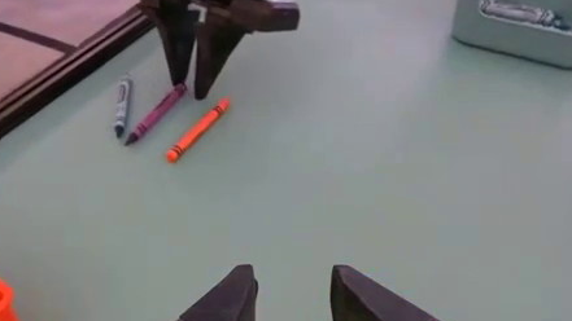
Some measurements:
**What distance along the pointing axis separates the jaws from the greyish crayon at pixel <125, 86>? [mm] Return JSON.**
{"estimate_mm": 304}

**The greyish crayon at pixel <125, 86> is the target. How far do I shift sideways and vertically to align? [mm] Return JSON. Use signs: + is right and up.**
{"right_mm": -130, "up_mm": 35}

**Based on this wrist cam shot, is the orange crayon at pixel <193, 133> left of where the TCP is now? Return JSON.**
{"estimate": true}

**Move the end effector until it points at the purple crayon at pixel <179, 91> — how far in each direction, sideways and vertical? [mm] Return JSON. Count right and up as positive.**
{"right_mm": -79, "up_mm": 30}

